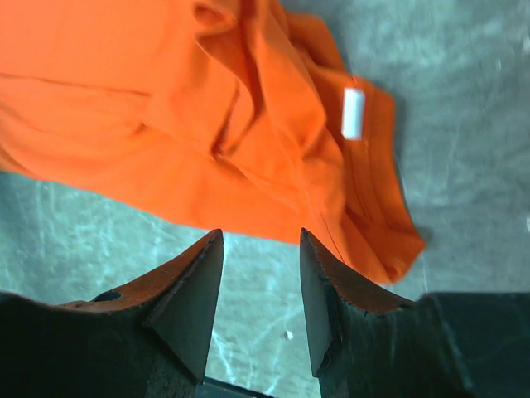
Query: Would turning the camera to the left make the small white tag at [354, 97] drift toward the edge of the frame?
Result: yes
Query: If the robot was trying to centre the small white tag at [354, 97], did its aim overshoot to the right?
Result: no
